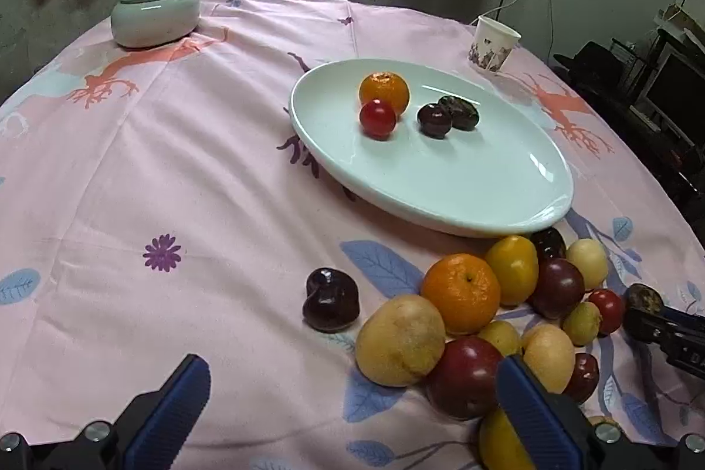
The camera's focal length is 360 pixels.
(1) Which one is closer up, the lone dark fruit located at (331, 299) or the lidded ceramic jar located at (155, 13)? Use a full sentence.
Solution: In the depth comparison of the lone dark fruit located at (331, 299) and the lidded ceramic jar located at (155, 13), the closer one is the lone dark fruit.
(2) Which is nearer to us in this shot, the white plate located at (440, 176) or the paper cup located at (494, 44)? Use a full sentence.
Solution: Between the white plate located at (440, 176) and the paper cup located at (494, 44), the one more in the foreground is the white plate.
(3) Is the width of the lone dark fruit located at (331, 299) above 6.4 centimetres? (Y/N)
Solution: N
